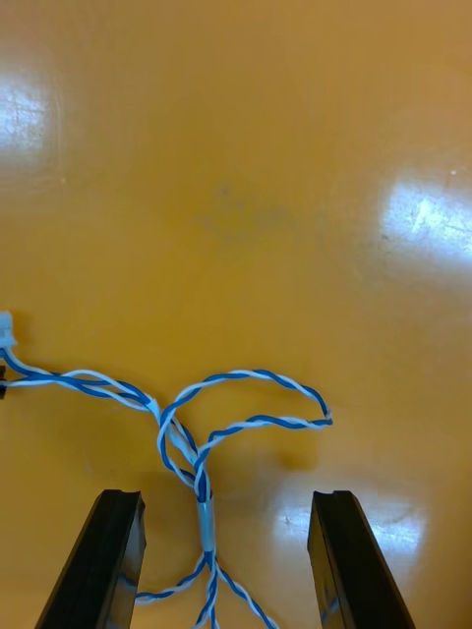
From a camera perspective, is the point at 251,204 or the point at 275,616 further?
the point at 275,616

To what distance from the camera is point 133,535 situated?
9.5 centimetres

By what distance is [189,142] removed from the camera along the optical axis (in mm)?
90

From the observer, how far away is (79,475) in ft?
0.363

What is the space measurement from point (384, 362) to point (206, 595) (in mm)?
94

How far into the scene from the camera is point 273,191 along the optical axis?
0.308 ft

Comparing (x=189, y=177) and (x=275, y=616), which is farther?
(x=275, y=616)

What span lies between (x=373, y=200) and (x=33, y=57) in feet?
0.276

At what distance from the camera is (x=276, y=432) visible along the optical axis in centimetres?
11.1

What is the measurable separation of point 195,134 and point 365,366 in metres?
0.074

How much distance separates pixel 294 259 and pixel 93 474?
0.082 m

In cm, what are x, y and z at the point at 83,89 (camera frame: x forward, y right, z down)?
(8.6, -3.2, -5.0)

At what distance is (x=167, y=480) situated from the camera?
113mm

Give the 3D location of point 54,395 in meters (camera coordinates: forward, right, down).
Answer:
(0.104, -0.047, 0.022)

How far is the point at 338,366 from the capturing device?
0.350 feet

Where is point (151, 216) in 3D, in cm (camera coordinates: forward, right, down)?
(9.4, -1.8, -2.4)

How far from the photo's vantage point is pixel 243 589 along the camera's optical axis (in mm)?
126

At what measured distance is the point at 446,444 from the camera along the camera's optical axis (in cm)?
11.6

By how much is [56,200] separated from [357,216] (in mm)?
73
